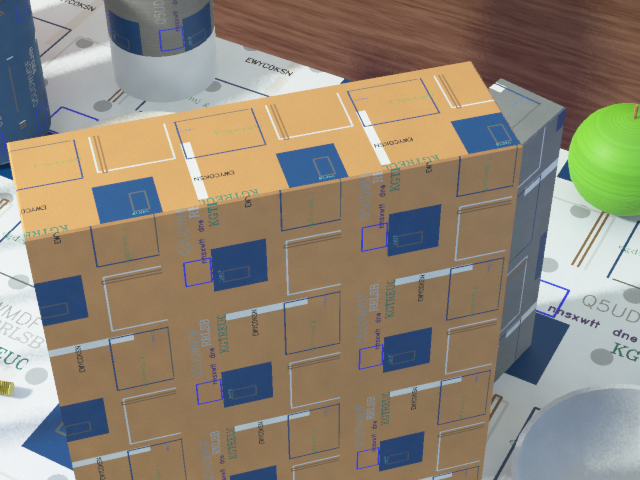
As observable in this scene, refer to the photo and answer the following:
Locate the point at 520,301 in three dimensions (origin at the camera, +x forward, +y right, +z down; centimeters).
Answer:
(76.2, 11.1, 3.4)

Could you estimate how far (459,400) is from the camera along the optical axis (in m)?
0.591

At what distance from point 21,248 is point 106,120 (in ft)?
0.393

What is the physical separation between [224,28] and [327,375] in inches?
32.96

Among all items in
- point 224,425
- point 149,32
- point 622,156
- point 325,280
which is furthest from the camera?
point 149,32

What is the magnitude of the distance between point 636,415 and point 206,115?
34.9cm

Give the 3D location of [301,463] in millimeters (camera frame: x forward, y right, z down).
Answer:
(590, -8, 96)

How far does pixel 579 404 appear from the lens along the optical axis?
0.743 metres

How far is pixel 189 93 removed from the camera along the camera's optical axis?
3.222 feet

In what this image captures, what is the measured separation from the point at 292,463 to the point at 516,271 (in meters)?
0.204

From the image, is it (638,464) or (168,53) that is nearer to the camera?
(638,464)

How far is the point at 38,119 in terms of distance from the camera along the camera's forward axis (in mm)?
928

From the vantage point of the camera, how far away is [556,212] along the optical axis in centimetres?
89.4

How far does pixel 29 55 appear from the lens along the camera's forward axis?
895 mm

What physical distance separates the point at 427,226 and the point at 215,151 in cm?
8.4

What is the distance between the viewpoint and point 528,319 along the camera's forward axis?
2.579ft

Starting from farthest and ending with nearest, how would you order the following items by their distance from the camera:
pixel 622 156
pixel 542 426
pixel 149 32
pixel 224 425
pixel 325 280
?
pixel 149 32, pixel 622 156, pixel 542 426, pixel 224 425, pixel 325 280

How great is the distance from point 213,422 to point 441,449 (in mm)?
114

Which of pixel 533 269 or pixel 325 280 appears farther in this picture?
pixel 533 269

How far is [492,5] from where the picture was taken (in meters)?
1.169

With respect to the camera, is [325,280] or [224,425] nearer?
[325,280]

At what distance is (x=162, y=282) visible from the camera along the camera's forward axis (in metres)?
0.494

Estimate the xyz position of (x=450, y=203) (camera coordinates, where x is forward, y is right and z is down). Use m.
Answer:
(0.508, 0.048, -0.014)
